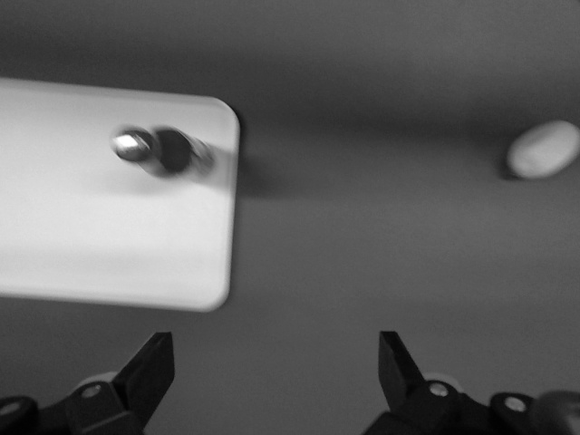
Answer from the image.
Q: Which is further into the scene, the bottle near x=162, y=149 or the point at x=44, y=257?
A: point at x=44, y=257
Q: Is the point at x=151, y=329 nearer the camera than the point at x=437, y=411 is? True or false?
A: False
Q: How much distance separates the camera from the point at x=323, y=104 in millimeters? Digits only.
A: 444
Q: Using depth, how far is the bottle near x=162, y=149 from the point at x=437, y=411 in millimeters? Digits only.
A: 284
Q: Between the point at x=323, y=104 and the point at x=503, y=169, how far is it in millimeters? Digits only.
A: 252
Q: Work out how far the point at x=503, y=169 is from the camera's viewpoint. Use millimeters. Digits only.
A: 459
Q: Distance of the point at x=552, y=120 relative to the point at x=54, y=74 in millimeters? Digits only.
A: 640
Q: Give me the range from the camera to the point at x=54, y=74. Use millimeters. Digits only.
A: 429
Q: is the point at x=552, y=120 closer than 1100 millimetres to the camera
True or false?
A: True
